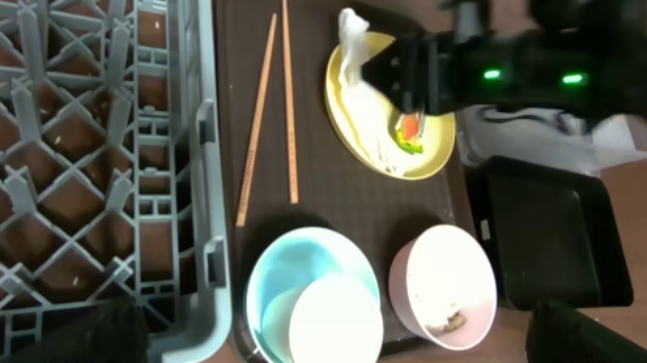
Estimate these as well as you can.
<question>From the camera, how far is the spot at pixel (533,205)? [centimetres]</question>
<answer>Looks like 59.5 centimetres.</answer>
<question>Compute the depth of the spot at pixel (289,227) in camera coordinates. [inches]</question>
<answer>The depth is 15.8 inches.</answer>
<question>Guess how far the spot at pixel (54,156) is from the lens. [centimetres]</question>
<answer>The camera is 31.2 centimetres from the spot at pixel (54,156).</answer>
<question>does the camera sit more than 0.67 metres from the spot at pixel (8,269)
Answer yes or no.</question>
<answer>no</answer>
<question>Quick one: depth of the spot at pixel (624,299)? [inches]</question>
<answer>Its depth is about 23.3 inches.</answer>
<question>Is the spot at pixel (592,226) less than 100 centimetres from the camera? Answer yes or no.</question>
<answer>yes</answer>
